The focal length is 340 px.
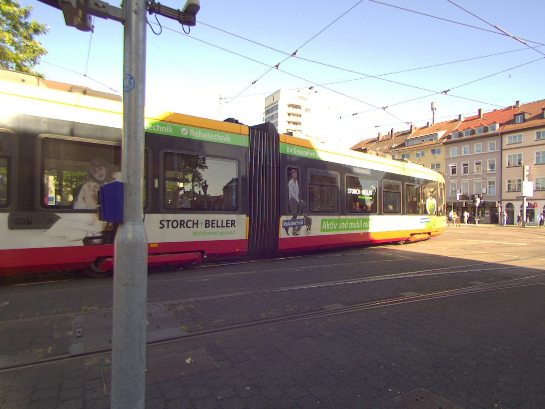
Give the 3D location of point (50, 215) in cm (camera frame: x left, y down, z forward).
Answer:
(376, 18, 575)

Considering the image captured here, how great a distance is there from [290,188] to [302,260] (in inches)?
72.4

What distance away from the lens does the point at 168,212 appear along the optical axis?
22.4 feet

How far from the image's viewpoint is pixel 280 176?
8780 mm

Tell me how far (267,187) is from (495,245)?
9880mm

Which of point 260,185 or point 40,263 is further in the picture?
point 260,185

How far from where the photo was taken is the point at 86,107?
6.13m

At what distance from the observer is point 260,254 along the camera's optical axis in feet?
31.3

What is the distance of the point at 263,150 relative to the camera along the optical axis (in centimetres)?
843

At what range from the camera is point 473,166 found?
5833 centimetres

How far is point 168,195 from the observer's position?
7.03m

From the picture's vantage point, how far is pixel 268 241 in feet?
28.0

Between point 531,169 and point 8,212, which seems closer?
point 8,212

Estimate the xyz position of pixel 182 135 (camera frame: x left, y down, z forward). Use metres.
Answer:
(1.90, -1.40, 7.12)

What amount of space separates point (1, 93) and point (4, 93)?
49mm

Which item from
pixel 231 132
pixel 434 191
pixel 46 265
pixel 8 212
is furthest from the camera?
pixel 434 191

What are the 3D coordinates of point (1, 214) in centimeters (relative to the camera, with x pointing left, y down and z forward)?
(428, 16, 536)

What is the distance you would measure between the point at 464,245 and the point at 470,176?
5350 centimetres

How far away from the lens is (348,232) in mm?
10773

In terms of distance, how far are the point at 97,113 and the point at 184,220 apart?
8.27 feet

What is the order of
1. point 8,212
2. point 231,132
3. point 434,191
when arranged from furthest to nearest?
point 434,191 > point 231,132 > point 8,212

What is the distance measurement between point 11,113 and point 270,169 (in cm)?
521

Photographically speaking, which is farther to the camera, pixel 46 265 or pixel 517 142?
pixel 517 142
